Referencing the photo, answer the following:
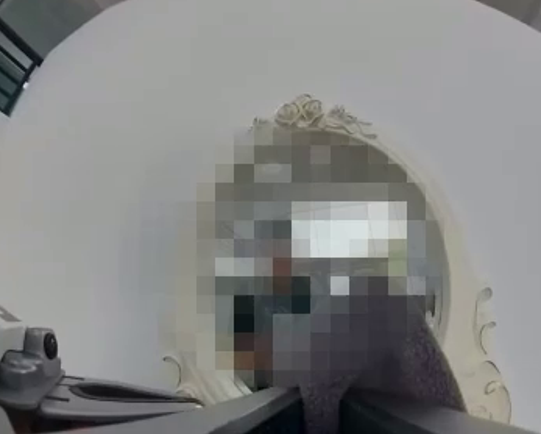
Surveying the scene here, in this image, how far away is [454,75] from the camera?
486 millimetres

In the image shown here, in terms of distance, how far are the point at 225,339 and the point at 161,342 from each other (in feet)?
0.432

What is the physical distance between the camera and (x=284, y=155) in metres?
0.511

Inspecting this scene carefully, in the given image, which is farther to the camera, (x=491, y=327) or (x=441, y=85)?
(x=441, y=85)

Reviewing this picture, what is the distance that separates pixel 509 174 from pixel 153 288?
77.7 centimetres

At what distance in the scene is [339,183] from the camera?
0.462 m

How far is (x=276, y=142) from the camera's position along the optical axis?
0.509m

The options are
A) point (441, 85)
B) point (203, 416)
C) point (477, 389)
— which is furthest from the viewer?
point (441, 85)

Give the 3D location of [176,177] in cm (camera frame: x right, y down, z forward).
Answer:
(-20.7, -9.1, 53.5)

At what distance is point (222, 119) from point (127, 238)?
0.342 meters

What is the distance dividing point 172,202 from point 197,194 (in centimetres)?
6.2

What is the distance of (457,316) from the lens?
0.930 feet

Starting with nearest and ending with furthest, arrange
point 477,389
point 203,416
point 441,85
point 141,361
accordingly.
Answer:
point 203,416, point 477,389, point 141,361, point 441,85

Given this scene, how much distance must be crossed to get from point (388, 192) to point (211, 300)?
397mm

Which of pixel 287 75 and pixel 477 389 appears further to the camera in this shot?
pixel 287 75

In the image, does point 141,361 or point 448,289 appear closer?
point 448,289

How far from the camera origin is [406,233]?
0.385 metres

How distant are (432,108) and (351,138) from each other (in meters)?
0.214

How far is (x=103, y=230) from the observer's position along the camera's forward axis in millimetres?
552

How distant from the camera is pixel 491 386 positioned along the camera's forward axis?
21.7 centimetres

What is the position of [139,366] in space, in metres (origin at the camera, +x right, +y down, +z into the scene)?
(-0.282, 0.283, 0.404)

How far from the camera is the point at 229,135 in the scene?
1.754ft

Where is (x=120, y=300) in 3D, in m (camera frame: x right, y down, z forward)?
(-0.333, 0.164, 0.468)
